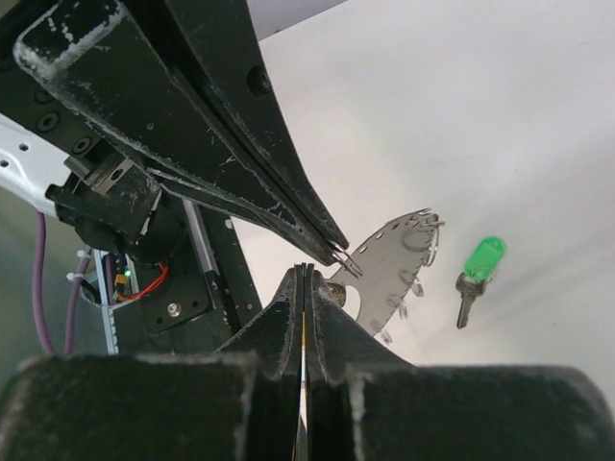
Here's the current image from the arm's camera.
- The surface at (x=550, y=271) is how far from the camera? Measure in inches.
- 14.6 inches.
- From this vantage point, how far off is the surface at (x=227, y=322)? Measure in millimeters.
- 410 millimeters.
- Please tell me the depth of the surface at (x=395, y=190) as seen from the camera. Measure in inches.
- 17.3 inches.
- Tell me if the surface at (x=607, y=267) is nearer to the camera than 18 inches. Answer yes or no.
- Yes.
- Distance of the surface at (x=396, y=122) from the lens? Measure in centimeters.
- 47.6 centimeters.
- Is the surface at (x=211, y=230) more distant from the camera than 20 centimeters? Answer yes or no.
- Yes.
